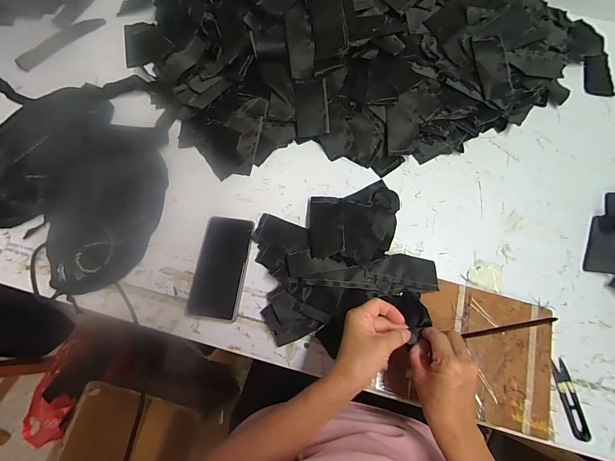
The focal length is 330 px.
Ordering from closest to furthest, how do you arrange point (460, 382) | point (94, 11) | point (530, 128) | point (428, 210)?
1. point (460, 382)
2. point (428, 210)
3. point (530, 128)
4. point (94, 11)

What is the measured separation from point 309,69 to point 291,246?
1.131 feet

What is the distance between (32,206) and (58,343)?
88.6cm

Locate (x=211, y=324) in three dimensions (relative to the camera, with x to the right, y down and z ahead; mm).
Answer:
(-144, 141, 495)

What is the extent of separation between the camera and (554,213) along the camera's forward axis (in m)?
0.560

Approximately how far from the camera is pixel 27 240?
53.8cm

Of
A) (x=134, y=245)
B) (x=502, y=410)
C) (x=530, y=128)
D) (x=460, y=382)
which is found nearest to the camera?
(x=460, y=382)

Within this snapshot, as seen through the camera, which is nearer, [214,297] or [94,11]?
[214,297]

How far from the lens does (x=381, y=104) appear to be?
0.576 m

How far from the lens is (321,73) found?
61.2 cm

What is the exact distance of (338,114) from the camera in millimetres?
592

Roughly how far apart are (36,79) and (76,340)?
2.996 feet

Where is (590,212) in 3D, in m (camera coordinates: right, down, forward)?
(0.482, -0.031, 0.560)

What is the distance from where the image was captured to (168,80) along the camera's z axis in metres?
0.634

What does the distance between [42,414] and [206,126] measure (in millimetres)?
1138

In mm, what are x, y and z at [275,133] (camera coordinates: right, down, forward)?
(-59, -176, 600)

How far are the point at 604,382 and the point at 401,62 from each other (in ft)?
1.943

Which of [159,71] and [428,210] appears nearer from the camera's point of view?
[428,210]

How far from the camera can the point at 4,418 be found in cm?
111.8

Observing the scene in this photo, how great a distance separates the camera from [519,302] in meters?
0.494

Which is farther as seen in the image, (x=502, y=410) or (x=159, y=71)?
(x=159, y=71)

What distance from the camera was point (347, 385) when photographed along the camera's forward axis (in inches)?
14.25

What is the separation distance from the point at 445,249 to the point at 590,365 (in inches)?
9.92
